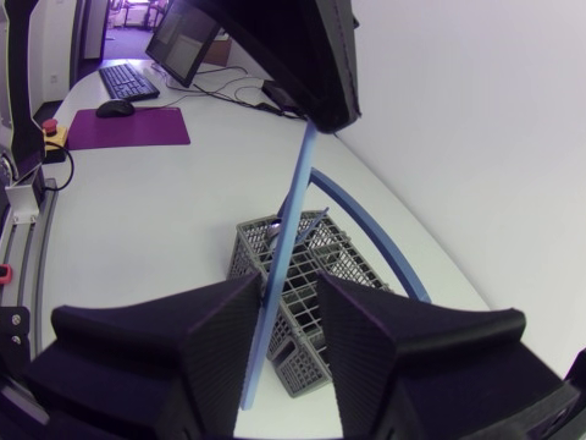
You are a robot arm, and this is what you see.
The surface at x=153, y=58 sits 97.8 cm from the camera.
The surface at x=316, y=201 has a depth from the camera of 65.5 cm.
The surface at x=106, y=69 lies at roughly 87.1 cm from the camera.
